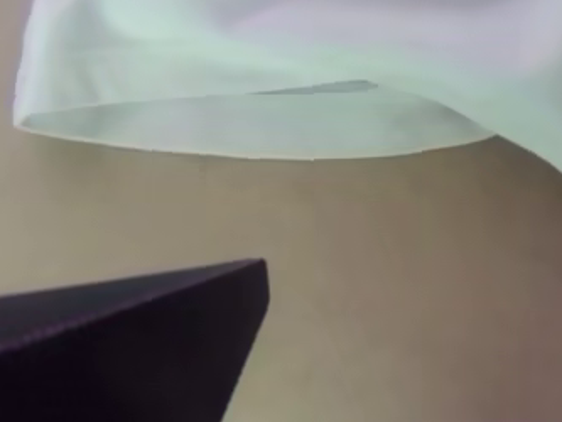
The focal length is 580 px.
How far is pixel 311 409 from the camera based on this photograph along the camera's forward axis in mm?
241

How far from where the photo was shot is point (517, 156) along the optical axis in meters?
0.217

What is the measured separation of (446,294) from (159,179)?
13.4 cm

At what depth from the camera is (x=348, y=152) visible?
23.6 centimetres

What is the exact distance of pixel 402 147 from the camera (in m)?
0.230

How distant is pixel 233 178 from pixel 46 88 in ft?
0.351

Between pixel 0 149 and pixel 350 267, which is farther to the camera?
pixel 0 149

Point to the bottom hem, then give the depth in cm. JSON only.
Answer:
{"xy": [255, 127], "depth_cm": 24.7}

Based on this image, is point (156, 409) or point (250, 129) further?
point (250, 129)

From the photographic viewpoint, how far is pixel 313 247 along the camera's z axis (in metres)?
0.241

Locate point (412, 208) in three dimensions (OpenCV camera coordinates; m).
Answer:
(0.052, -0.001, 0.229)

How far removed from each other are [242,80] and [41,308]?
189mm

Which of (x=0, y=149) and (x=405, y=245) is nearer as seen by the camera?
(x=405, y=245)

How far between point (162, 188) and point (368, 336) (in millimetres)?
110

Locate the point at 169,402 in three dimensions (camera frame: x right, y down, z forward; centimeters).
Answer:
(-1.8, 2.8, 8.3)

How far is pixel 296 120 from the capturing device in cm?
24.3

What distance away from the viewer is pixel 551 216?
8.40 inches

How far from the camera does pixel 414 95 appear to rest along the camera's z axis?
0.751 ft
